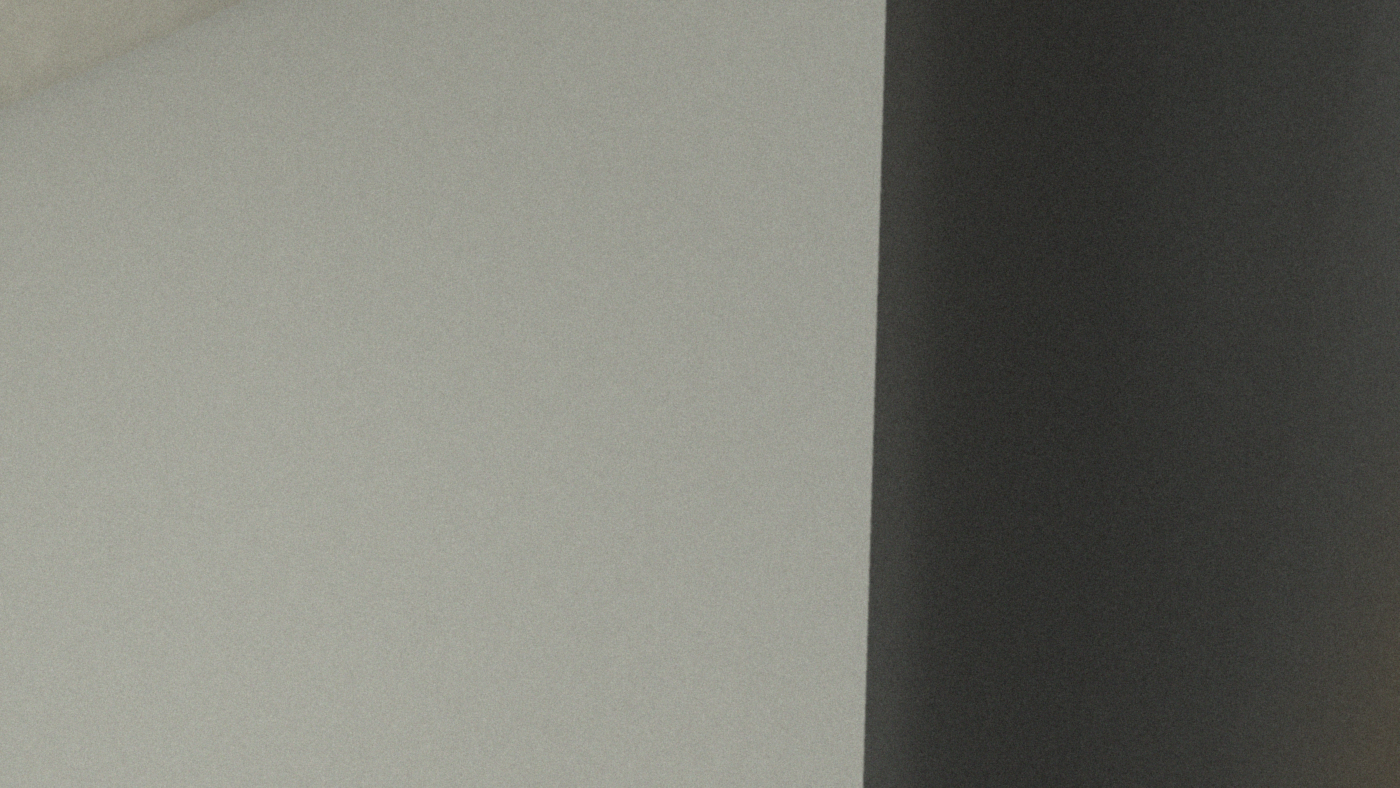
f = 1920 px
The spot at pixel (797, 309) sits 2.43 m from the camera.
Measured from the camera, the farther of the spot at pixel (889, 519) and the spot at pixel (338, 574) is the spot at pixel (338, 574).
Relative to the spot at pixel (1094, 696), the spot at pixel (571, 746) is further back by 1.66 m.
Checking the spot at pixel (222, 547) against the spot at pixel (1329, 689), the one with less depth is the spot at pixel (1329, 689).
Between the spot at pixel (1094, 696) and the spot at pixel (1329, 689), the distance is 0.02 m.
